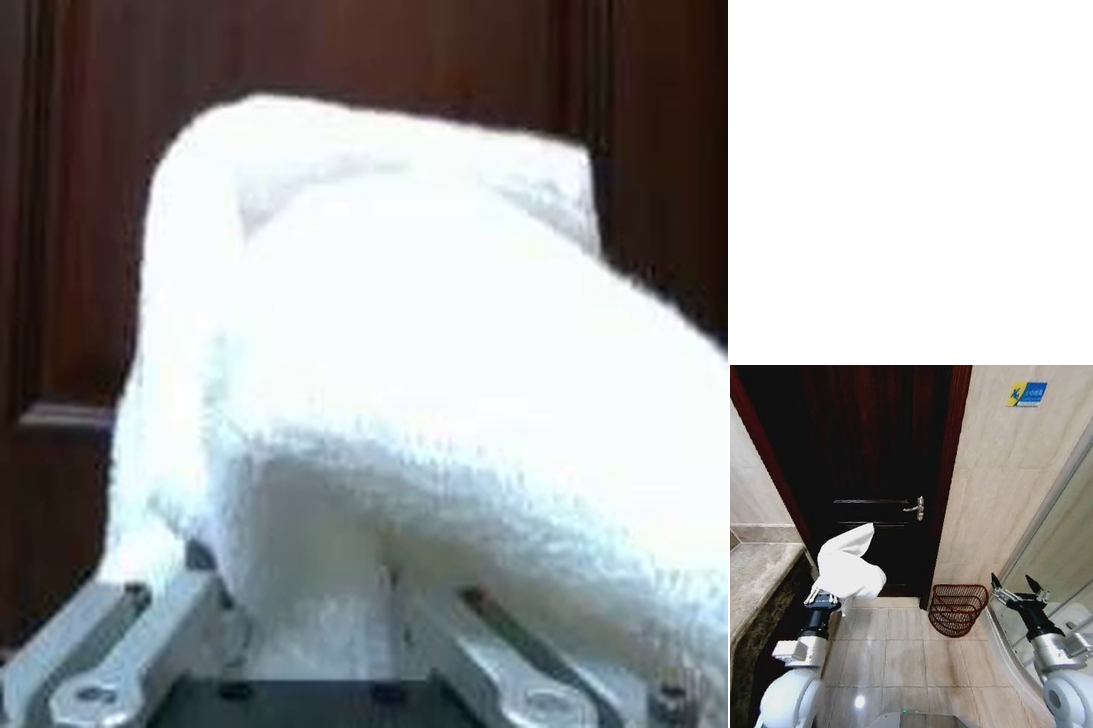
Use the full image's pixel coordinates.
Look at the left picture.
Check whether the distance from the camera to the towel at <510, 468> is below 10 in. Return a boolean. true
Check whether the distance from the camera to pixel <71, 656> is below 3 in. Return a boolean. false
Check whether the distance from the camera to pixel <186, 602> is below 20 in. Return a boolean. true
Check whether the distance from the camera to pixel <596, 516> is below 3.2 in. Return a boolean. false
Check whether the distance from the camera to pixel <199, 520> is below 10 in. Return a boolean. true
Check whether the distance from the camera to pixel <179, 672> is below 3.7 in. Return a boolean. false
